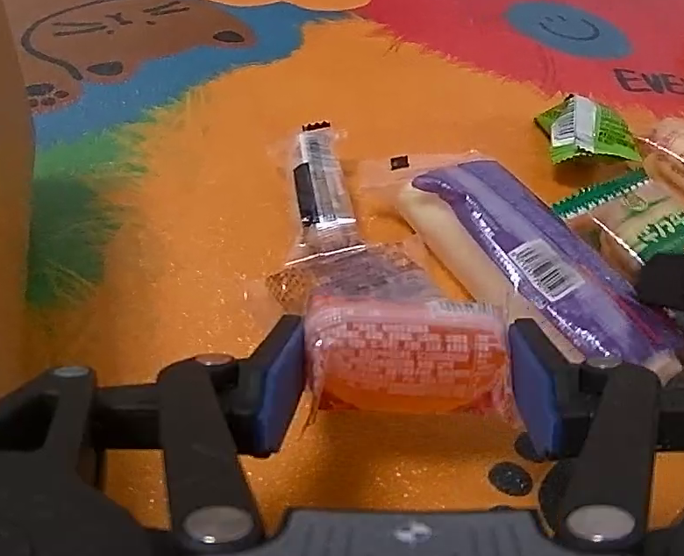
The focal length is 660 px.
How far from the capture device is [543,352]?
0.12m

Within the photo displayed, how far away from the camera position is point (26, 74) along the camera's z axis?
0.30 metres

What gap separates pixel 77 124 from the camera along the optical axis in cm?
27.3

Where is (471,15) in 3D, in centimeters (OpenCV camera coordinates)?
(8.5, -17.4, 40.6)

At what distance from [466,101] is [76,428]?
284 mm

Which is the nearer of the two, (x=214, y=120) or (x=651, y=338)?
(x=651, y=338)

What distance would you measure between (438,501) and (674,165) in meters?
0.20

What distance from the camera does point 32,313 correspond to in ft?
0.66

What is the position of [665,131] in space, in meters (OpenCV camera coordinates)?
(0.156, -0.068, 0.283)

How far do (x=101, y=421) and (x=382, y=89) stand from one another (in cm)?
26.1

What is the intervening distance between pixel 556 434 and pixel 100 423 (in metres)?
0.07

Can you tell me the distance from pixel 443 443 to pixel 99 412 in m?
0.12

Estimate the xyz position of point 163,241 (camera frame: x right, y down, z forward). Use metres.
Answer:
(-0.065, -0.012, 0.232)

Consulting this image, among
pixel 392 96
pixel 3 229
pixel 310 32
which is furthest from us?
pixel 310 32

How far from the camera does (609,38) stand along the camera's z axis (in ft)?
1.36

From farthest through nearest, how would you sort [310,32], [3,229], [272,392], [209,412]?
[310,32] → [3,229] → [272,392] → [209,412]

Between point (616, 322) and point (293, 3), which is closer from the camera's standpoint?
point (616, 322)

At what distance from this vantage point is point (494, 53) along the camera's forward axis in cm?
36.7

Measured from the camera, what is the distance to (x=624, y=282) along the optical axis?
0.20 meters

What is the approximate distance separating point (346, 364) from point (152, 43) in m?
0.26

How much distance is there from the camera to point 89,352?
195 mm

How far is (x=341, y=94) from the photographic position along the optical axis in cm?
31.4

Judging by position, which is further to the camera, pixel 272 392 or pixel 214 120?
pixel 214 120
